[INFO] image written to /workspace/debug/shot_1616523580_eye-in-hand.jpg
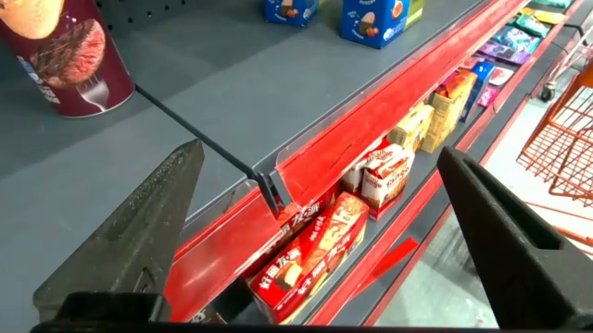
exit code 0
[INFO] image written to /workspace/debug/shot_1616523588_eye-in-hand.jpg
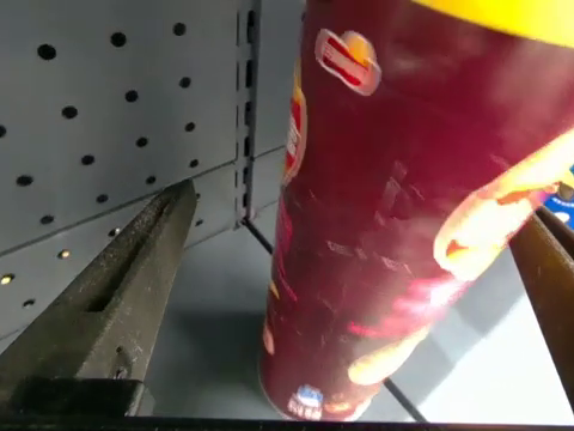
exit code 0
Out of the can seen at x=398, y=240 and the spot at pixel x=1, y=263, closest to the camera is the can seen at x=398, y=240.
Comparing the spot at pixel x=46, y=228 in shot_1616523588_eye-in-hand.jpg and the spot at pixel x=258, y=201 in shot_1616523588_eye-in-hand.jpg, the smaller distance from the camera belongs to the spot at pixel x=46, y=228 in shot_1616523588_eye-in-hand.jpg.
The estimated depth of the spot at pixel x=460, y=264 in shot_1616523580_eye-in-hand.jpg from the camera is 42 inches.
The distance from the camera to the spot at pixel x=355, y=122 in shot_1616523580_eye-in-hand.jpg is 10 inches.
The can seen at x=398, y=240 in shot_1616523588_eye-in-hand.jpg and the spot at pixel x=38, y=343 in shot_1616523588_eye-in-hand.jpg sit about 3 inches from each other.
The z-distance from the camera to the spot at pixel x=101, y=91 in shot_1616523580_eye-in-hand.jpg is 10 inches.
